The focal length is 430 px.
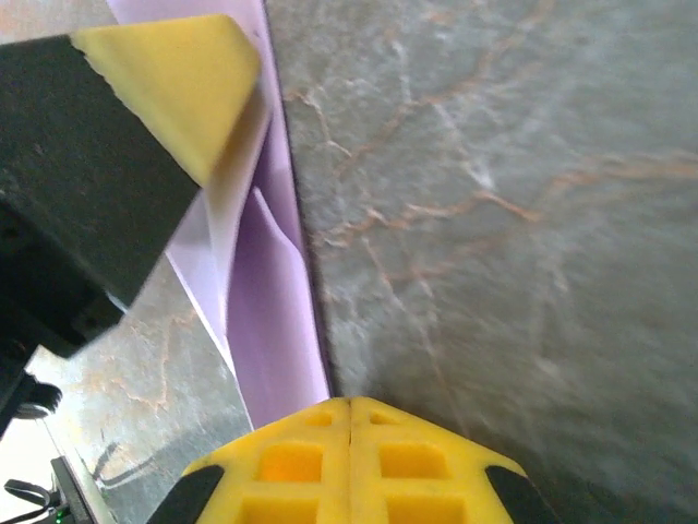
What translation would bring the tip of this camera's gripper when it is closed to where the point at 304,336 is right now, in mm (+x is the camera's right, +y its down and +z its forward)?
(-13, -16, 14)

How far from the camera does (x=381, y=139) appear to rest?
8.5 cm

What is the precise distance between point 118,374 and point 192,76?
212 millimetres

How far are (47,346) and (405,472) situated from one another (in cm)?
8.8

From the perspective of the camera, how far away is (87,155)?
8.4cm

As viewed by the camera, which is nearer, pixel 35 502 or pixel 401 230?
pixel 401 230

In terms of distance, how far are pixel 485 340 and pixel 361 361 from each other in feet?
0.105

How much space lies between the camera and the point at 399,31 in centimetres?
7.9

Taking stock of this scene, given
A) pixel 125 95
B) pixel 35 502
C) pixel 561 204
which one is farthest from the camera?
pixel 35 502

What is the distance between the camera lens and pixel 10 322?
0.098m

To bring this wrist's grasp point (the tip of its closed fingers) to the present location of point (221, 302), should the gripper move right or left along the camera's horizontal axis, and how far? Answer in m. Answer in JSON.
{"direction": "left", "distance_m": 0.042}

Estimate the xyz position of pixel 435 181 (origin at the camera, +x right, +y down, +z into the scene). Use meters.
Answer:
(0.015, -0.014, 0.077)

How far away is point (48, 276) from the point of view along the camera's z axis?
0.320 feet

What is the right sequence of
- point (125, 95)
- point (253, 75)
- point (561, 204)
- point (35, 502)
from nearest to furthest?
1. point (561, 204)
2. point (125, 95)
3. point (253, 75)
4. point (35, 502)

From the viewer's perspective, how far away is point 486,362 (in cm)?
7.3

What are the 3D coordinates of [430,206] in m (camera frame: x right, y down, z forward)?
(0.014, -0.009, 0.078)

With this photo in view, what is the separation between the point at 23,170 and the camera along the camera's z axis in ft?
0.268

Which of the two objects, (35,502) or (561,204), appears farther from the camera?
(35,502)

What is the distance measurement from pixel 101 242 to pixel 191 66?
43 millimetres

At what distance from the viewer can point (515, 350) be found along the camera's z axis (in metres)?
0.069

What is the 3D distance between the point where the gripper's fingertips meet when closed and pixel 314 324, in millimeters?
24

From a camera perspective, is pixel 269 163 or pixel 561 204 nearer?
pixel 561 204

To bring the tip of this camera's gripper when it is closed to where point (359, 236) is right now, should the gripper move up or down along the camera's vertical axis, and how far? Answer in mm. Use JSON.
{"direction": "up", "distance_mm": 40}

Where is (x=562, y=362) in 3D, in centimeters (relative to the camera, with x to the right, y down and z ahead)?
(3.1, 1.6, 6.4)

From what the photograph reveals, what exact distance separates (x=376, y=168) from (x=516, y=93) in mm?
30

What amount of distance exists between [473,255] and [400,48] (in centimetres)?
4.1

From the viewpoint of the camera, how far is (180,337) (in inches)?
6.70
